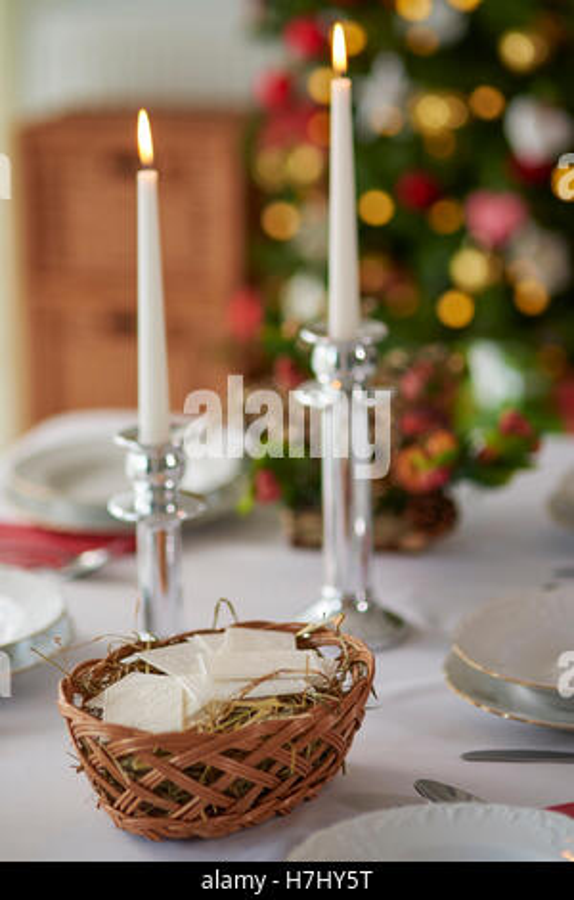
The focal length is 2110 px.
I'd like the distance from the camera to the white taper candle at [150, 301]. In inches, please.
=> The white taper candle at [150, 301] sits about 57.4 in away.
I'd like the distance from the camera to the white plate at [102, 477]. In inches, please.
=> The white plate at [102, 477] sits about 81.9 in away.
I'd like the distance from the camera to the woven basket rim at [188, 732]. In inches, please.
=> The woven basket rim at [188, 732] sits about 50.7 in away.
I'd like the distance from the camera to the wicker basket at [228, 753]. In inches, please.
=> The wicker basket at [228, 753] sits about 51.2 in away.
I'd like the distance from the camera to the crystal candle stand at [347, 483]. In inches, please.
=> The crystal candle stand at [347, 483] sits about 64.0 in away.
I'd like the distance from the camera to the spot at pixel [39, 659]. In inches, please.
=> The spot at pixel [39, 659] sits about 61.3 in away.
